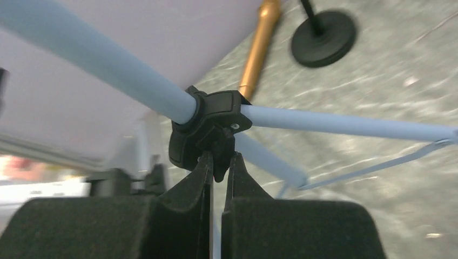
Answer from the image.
Query: What advance is still needed to bring the fingertips level with the gold-brown microphone at (269, 24), in cm?
Result: 38.6 centimeters
Query: Which way, and how far, should the hand shift sideways to be centered on the black round-based mic stand at (323, 40), in cm?
Result: 15.5 centimeters right
Query: side-to-side offset of the gold-brown microphone at (269, 24) from fingertips
Answer in cm.
Result: 7.8 centimeters right
Query: Determine the axial distance between the fingertips and the black round-based mic stand at (323, 40). Answer in cm.
Result: 28.1 centimeters
